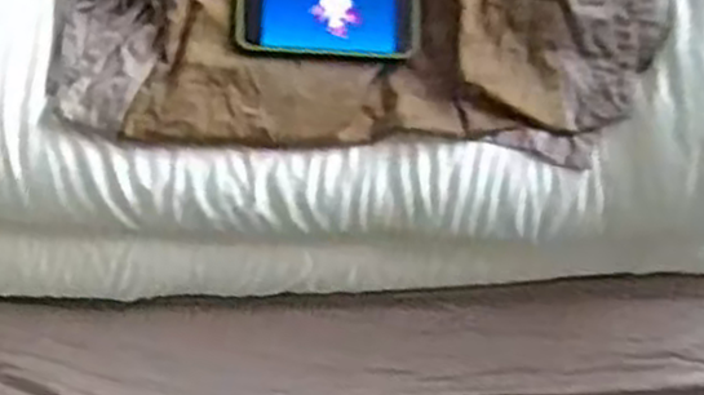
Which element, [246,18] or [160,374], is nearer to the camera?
[246,18]

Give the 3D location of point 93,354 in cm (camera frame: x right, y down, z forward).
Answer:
(-26.6, 16.2, 101.1)

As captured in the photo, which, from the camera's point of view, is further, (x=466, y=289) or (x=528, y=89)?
(x=466, y=289)

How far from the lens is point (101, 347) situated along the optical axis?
101.2 centimetres

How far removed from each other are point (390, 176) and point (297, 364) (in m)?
0.262

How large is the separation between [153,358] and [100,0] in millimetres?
364

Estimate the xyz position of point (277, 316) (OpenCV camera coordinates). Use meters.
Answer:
(-0.079, 0.126, 1.045)

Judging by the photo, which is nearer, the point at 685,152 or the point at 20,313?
the point at 685,152

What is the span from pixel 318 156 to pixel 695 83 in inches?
13.11

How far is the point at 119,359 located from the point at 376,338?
27.2 centimetres

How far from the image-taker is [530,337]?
42.15 inches

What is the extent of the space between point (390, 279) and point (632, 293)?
0.263 meters

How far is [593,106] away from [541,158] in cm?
7.0

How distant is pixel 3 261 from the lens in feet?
3.125

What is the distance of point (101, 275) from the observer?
95.8 cm

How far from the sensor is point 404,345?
3.512ft

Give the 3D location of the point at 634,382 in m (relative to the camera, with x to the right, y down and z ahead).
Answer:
(0.300, 0.197, 1.073)

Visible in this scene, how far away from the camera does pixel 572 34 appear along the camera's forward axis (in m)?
0.926

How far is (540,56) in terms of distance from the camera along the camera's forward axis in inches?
36.37

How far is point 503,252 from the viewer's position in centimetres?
99.7

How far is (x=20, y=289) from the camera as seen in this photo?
3.191ft
